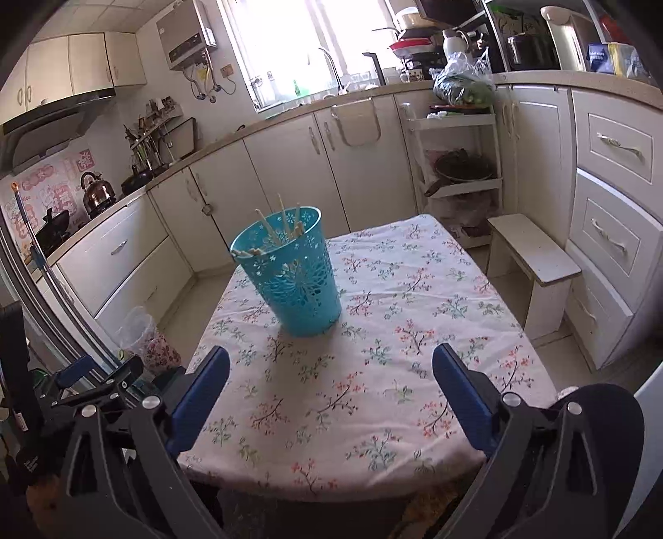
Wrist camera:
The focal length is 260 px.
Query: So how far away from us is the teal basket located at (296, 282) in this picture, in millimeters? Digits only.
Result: 309
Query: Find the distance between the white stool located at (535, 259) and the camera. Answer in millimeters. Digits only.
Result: 549
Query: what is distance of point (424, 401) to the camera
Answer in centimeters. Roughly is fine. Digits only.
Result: 24
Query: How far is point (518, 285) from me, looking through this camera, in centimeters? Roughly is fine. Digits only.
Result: 77
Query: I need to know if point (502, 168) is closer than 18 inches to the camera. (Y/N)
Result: N
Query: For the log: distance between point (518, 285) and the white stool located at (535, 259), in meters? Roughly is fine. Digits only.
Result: 0.26
